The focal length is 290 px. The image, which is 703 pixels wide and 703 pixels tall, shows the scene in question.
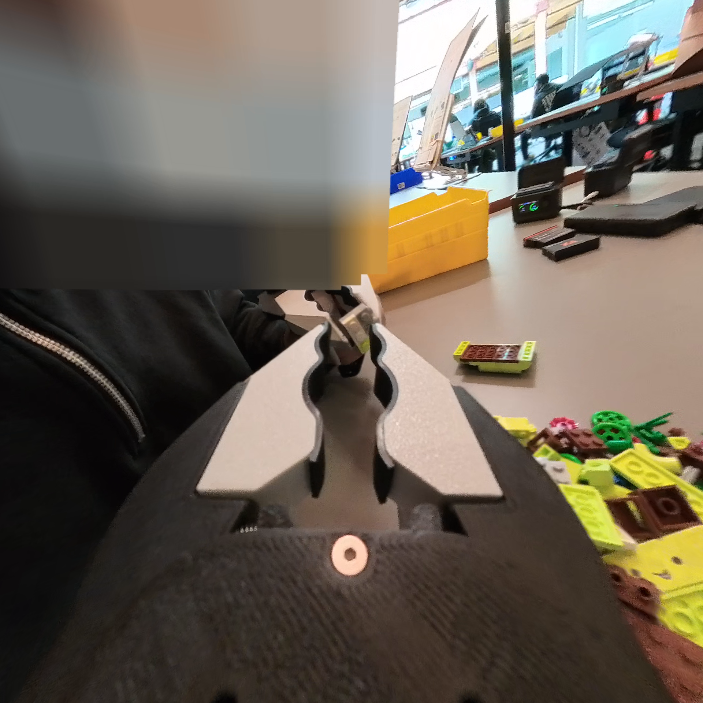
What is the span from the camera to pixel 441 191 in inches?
47.39

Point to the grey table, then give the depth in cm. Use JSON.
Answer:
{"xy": [570, 323], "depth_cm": 28.3}

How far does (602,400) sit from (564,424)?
38 mm

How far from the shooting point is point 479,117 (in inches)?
156.83

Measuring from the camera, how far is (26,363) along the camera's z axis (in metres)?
0.145

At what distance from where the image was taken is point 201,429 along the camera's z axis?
0.255 feet

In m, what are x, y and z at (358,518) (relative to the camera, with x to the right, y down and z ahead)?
(0.004, 0.110, 0.195)

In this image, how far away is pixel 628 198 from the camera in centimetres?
49.9

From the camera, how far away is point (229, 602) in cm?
4.5

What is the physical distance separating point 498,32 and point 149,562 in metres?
1.836

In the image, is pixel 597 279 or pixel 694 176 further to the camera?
pixel 694 176

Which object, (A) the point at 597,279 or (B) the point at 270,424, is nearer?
(B) the point at 270,424

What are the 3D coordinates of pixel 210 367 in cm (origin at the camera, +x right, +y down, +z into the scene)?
(-13.2, 1.5, 27.7)

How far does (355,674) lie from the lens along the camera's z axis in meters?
0.038

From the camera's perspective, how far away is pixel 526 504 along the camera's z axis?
61mm

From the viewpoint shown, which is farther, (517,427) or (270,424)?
(517,427)

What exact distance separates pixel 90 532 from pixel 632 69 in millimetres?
3746

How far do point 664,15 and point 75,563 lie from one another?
730.1 centimetres
